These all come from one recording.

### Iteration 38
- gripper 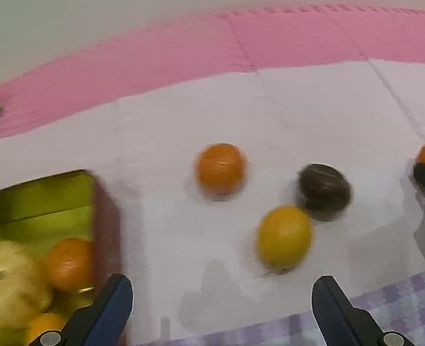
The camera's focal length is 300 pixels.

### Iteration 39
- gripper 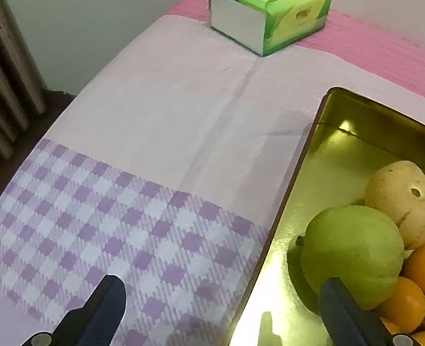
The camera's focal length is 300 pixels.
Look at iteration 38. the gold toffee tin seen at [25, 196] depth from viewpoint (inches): 8.1
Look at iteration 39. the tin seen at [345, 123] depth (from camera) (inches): 9.8
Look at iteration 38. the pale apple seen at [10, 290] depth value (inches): 5.8
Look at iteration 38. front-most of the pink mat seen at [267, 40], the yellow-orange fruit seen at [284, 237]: yellow-orange fruit
